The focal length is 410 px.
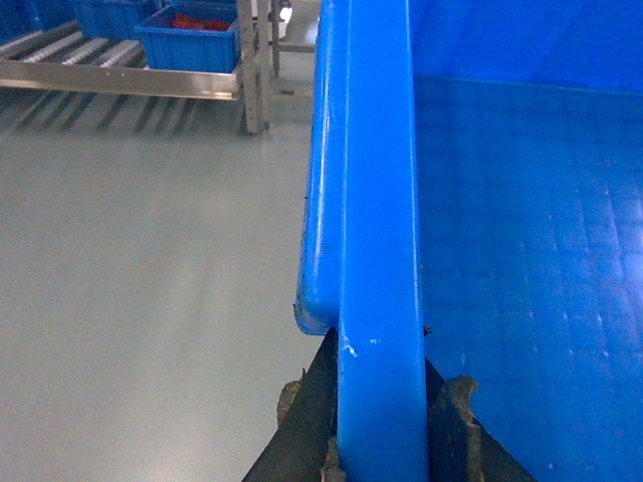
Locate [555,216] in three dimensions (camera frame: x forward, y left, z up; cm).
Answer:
(26.3, -14.5, 2.2)

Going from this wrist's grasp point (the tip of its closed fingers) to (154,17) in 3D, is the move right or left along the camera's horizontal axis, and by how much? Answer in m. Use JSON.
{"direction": "left", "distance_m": 0.756}

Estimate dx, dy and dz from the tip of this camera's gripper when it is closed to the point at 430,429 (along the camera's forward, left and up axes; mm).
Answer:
(-28, -9, -10)

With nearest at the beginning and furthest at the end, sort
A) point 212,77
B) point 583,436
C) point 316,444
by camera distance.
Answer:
point 316,444 < point 583,436 < point 212,77

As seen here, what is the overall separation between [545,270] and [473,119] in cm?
11.3

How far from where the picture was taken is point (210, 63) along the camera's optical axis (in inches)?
64.07

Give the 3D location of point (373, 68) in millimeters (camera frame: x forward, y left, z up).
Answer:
(89, -9, 40)

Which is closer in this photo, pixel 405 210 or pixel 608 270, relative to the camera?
pixel 405 210

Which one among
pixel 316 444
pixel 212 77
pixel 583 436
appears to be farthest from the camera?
pixel 212 77

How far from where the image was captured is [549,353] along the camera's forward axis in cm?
23.2

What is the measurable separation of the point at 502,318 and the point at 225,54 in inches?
66.09

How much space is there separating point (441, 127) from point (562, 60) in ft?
0.312

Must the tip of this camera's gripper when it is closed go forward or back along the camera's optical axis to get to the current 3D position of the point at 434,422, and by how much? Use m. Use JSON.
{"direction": "back", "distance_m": 0.030}

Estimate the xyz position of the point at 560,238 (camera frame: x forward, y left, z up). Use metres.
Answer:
(0.258, -0.146, 0.007)

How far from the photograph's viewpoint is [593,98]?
296 mm

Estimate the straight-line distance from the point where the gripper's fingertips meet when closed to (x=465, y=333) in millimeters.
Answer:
150

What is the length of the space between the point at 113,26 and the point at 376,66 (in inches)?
93.40

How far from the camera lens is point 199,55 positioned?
1.605m

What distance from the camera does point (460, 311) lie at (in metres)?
0.237

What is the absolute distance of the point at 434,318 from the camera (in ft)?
0.772

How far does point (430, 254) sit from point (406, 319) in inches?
7.25

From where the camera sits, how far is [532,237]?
10.15 inches

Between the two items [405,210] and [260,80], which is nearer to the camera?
[405,210]

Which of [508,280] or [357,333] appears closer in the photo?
[357,333]

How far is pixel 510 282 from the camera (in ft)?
0.807

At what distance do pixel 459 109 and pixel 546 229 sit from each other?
10.0 centimetres

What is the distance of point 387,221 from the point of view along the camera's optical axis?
0.078m
